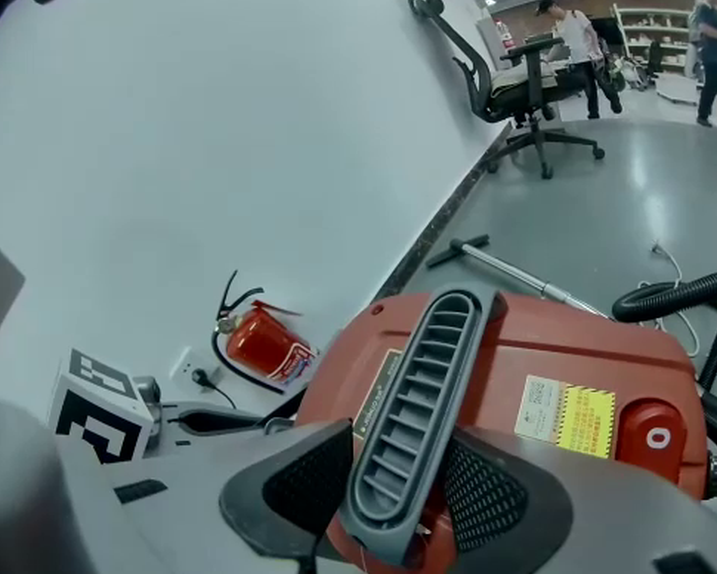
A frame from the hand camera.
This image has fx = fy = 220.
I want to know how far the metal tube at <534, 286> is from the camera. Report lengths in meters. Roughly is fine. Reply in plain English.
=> It's 0.47 metres away.
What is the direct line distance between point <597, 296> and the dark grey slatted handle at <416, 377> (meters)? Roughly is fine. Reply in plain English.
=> approx 0.67 metres
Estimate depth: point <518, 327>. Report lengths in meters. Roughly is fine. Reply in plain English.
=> About 0.10 metres from the camera.
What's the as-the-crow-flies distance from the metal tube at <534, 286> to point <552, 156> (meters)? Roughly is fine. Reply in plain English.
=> Roughly 1.11 metres in a straight line.
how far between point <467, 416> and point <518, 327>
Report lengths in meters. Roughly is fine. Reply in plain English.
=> Close to 0.06 metres.
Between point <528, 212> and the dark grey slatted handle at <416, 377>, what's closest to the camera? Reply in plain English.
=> Looks like the dark grey slatted handle at <416, 377>.
